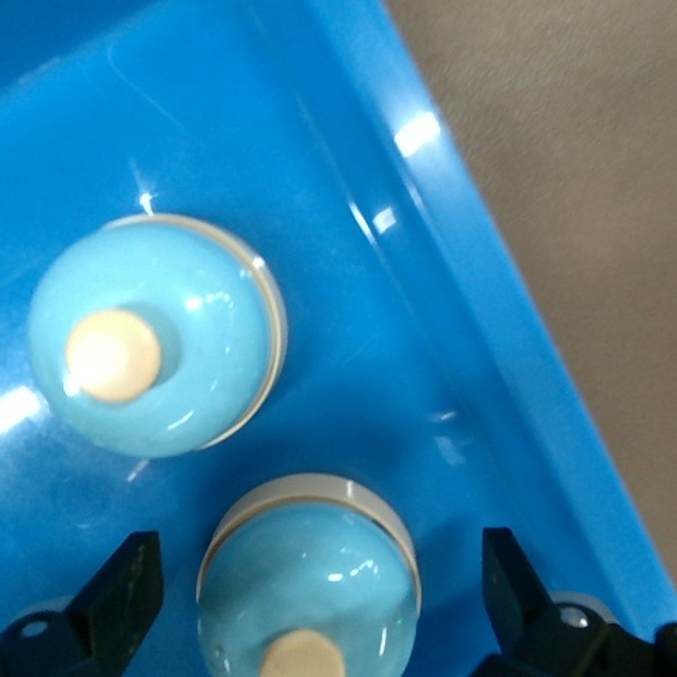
<question>The light blue bell at pixel (306, 593): nearer than 0.02 meters to the end effector's fingertips?</question>
<answer>No</answer>
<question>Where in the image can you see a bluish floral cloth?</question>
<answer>Bluish floral cloth not visible</answer>
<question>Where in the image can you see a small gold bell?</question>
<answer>No small gold bell in view</answer>
